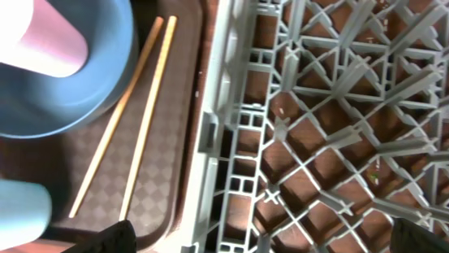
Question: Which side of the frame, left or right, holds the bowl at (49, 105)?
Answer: left

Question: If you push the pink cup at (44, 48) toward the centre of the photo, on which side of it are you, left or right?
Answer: left

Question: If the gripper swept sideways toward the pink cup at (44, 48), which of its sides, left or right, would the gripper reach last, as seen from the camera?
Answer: left

